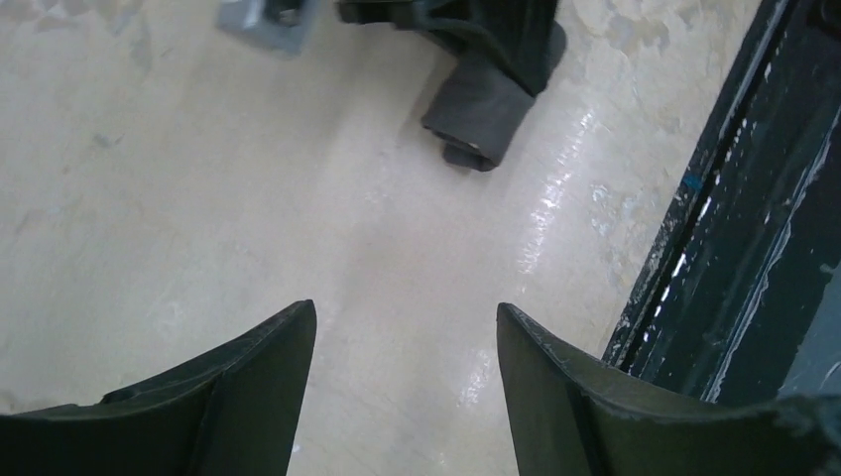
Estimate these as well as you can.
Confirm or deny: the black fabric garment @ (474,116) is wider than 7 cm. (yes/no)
no
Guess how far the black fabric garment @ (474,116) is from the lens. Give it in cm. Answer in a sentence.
As far as I can tell, the black fabric garment @ (474,116) is 25.2 cm from the camera.
